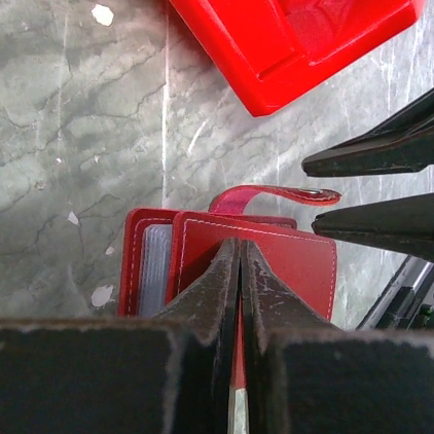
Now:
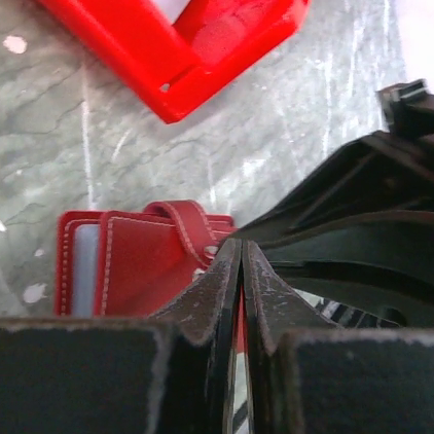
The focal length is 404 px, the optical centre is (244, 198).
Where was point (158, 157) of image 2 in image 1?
[231, 153]
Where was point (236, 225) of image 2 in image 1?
[298, 228]
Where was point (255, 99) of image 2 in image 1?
[324, 97]
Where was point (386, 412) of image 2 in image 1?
on the gripper
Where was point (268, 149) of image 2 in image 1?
hidden
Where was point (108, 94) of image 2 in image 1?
[189, 78]
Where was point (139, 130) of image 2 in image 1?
[215, 121]
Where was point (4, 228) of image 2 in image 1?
[77, 221]
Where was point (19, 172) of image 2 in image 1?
[96, 158]
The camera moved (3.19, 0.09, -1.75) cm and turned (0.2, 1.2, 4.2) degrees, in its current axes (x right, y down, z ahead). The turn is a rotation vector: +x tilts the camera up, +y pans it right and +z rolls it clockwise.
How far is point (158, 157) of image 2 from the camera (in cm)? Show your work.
Same point in image 1: (231, 153)
Lens distortion: small
With the camera's turn undone = (231, 153) rotated by (-0.2, -1.2, -4.2) degrees = (219, 156)
Parallax in x = 219 - 158 = 61 px
Pixels from centre = 219 - 244 = -25 px
Depth = (focal length * move right - pixels from centre * move ahead) / parallax = (404 * 3.19 - (-25) * (-1.75)) / 61 = (1288.76 - 43.75) / 61 = 1245.01 / 61 = 20.4 cm
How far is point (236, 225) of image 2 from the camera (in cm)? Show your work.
Same point in image 1: (298, 228)
Lens distortion: small
With the camera's turn undone = (298, 228) rotated by (-0.2, -1.2, -4.2) degrees = (292, 226)
Parallax in x = 292 - 236 = 56 px
Pixels from centre = 292 - 244 = 48 px
Depth = (focal length * move right - pixels from centre * move ahead) / parallax = (404 * 3.19 - 48 * (-1.75)) / 56 = (1288.76 - (-84)) / 56 = 1372.76 / 56 = 24.5 cm
